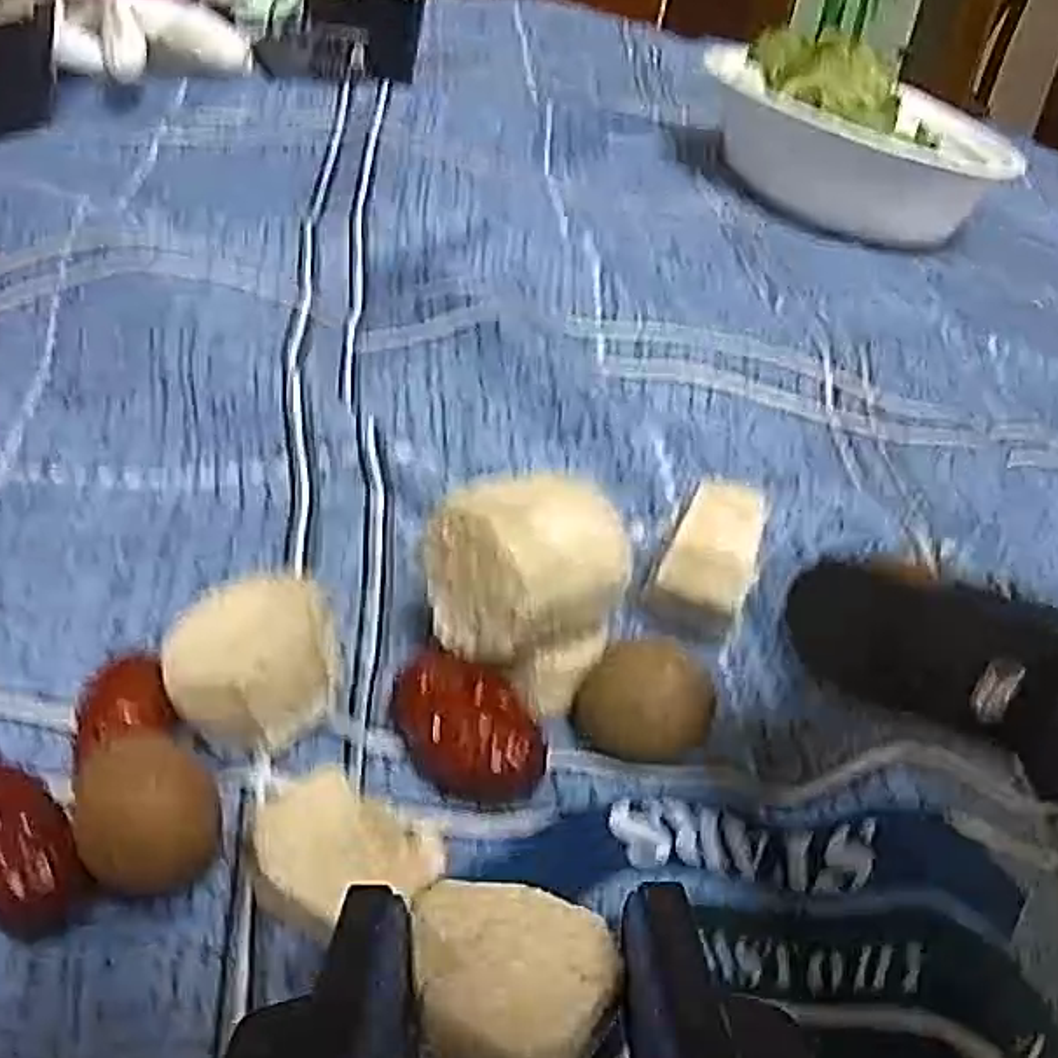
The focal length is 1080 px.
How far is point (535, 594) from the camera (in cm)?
16.2
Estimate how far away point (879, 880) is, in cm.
16.5
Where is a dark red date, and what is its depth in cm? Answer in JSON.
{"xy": [461, 723], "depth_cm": 16.9}
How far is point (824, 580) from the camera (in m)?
0.138
